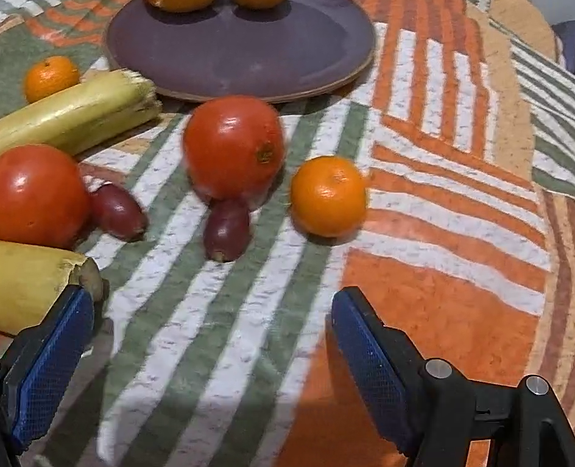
> Quick one: the purple plate at x=270, y=50 nearer the lens than the striped cloth at x=435, y=233? Yes or no?
No.
> Point x=301, y=135 to the striped cloth at x=435, y=233, how far in meters?
They're about 0.083 m apart.
> The purple plate at x=270, y=50 from point x=208, y=178, distance in meters?
approx 0.130 m
> Tell me the distance from the camera to point x=301, y=135. Give it in meters.
0.190 m, roughly.
> Estimate the distance from the camera to point x=280, y=237. Give it in meters.
Its depth is about 0.161 m.
> I'd like the distance from the camera to point x=234, y=145. Give it in meters.
0.145 m from the camera.
